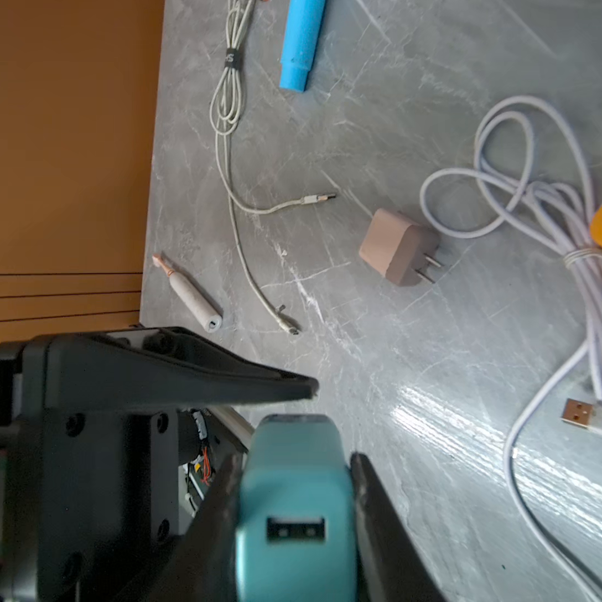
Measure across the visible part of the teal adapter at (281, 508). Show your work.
Actual size ≈ 2.4 cm
Endpoints: (238, 508), (354, 508)
Size in the image = 354 - 238 = 116 px
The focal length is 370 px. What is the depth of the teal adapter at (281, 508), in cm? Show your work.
Distance = focal length * actual size / size in the image = 370 * 2.4 / 116 = 7.7 cm
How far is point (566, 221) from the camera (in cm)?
21.5
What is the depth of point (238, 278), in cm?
46.2
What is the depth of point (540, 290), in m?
0.225
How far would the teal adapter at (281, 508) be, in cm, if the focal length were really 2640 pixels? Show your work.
Distance = focal length * actual size / size in the image = 2640 * 2.4 / 116 = 54.6 cm
